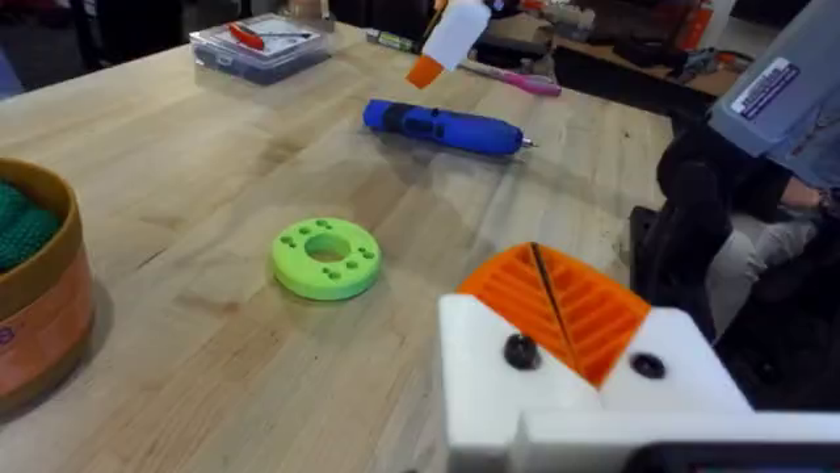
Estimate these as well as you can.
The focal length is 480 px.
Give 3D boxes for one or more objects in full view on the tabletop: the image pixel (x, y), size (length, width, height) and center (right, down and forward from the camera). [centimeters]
1. green plastic ring: [319, 259], [8.7, 8.2, 2.0], [-7.8, 2.1, 40.1] cm

